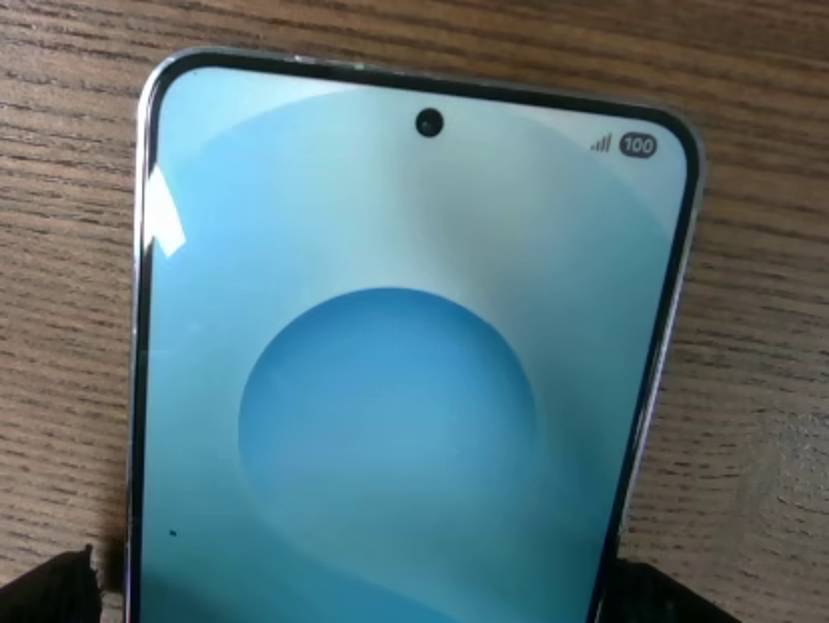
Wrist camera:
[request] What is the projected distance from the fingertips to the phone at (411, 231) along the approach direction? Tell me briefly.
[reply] 13 mm.
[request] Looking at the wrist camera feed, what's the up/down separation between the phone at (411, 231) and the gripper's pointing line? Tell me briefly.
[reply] Offset is 50 mm up.
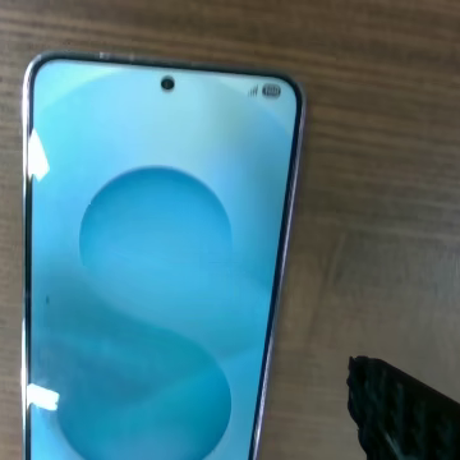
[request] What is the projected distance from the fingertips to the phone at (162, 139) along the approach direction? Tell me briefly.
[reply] 36 mm.
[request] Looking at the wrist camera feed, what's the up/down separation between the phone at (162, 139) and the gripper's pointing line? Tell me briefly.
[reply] Offset is 46 mm up.
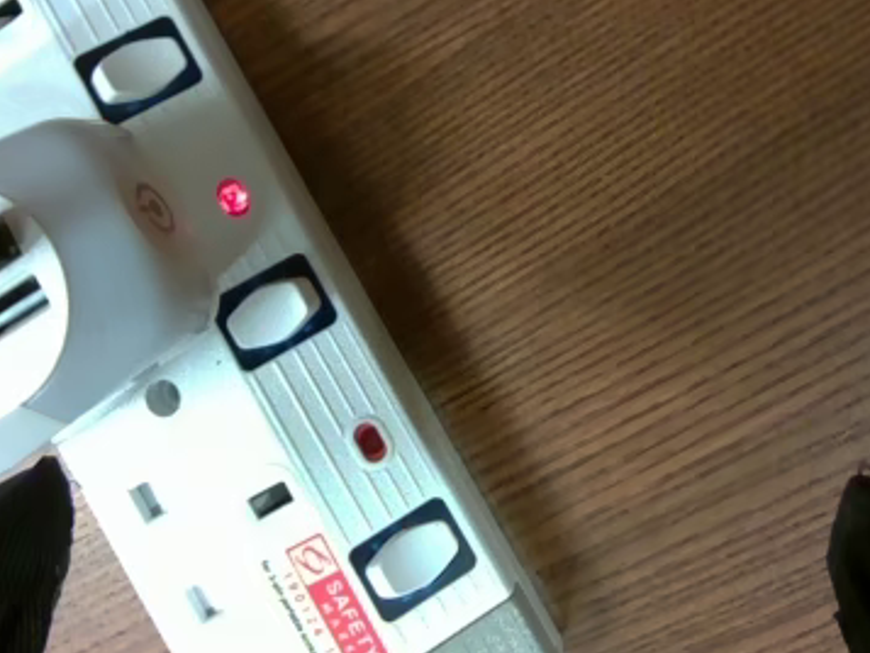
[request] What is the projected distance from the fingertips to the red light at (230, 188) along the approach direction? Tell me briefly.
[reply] 69 mm.
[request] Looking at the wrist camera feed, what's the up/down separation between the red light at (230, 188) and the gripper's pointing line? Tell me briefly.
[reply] Offset is 14 mm up.
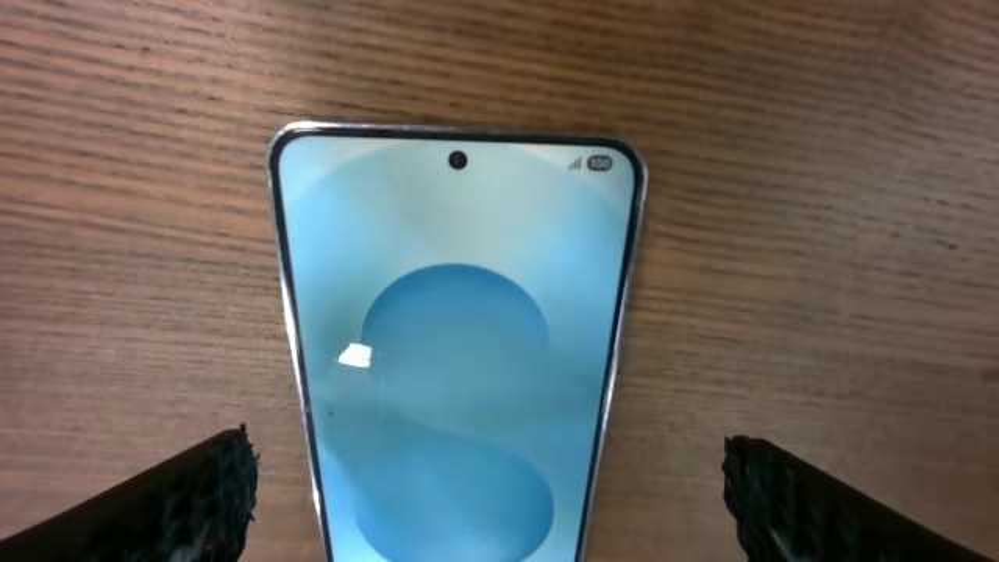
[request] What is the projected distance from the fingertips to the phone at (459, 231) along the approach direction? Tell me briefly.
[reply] 23 mm.
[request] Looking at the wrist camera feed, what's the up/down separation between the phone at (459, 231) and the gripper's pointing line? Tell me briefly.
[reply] Offset is 37 mm up.
